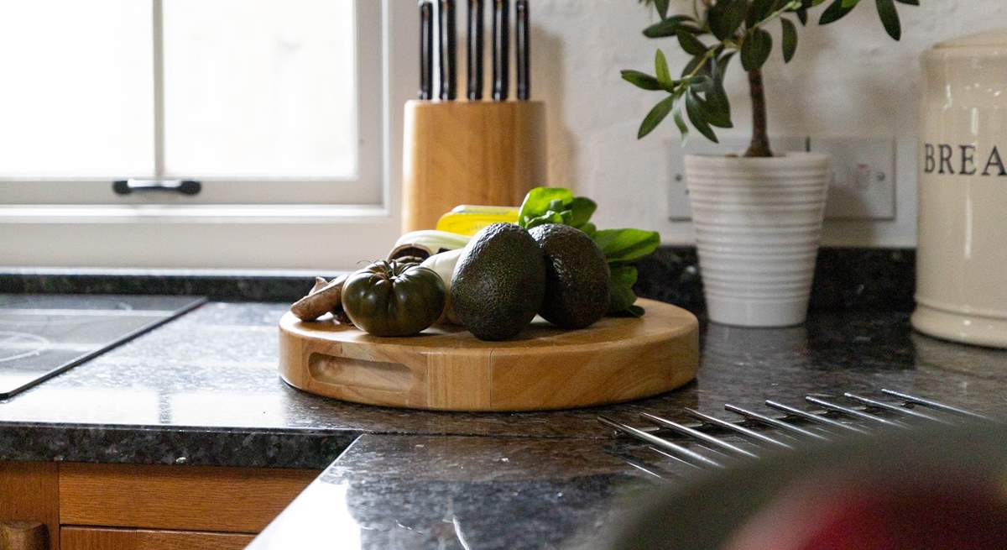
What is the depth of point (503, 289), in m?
1.039
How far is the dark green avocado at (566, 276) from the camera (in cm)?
108.4
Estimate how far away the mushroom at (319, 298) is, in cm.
114.9
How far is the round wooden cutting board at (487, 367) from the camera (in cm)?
103.7
